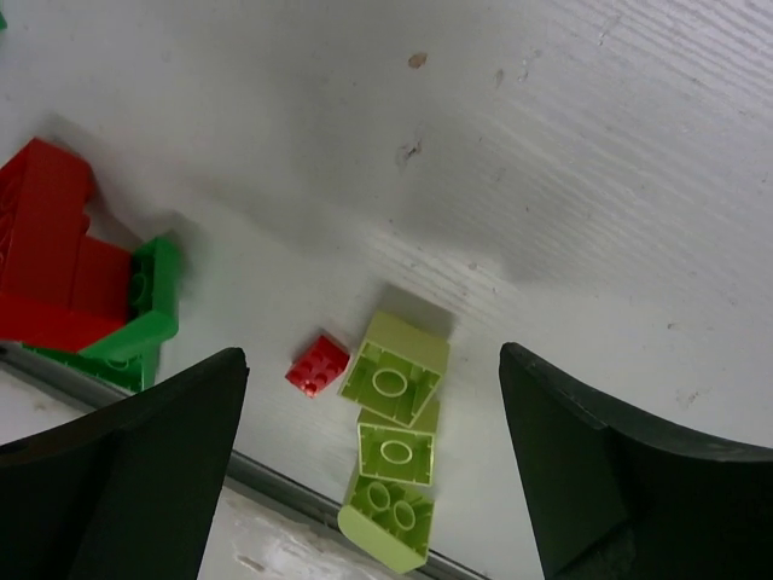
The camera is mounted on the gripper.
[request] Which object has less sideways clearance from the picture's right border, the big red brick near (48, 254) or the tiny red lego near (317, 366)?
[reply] The tiny red lego
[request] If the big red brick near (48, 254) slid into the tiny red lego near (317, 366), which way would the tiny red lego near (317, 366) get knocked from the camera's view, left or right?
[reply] Right
